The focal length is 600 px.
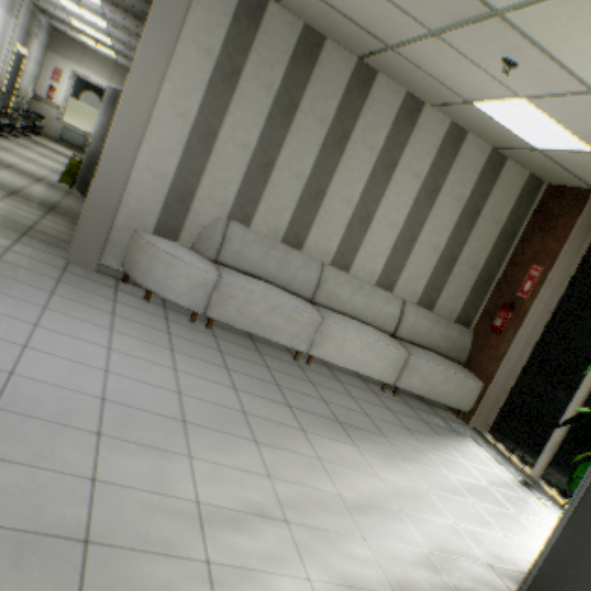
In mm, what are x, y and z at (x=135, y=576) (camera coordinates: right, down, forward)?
(-618, 1104, 2288)

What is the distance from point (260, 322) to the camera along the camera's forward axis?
6.68 metres

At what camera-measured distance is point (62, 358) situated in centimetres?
422

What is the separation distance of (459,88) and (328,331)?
284cm

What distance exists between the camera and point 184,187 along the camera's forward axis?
7106mm

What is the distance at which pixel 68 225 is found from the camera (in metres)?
9.04

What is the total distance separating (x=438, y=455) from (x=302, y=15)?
4.69 metres

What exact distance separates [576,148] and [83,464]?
5.46 meters

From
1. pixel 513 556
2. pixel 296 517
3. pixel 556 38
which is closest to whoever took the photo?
pixel 296 517

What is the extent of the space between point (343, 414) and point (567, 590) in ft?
11.5

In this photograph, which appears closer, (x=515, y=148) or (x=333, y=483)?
(x=333, y=483)

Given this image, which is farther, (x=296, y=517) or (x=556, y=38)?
(x=556, y=38)

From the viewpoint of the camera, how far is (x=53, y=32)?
22909mm

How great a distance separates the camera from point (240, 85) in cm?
701

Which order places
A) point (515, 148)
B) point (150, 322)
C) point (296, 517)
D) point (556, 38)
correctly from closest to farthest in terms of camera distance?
1. point (296, 517)
2. point (556, 38)
3. point (150, 322)
4. point (515, 148)

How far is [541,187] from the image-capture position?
805cm

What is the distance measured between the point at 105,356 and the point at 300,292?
3156 mm

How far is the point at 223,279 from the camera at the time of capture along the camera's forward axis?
6510 mm

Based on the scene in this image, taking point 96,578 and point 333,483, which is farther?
point 333,483

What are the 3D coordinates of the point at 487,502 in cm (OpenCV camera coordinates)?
(167, 180, 482)

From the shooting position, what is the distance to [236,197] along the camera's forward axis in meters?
7.24

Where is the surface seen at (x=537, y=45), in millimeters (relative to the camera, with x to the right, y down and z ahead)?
(1769, -1756, 4482)

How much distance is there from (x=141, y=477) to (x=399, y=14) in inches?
167
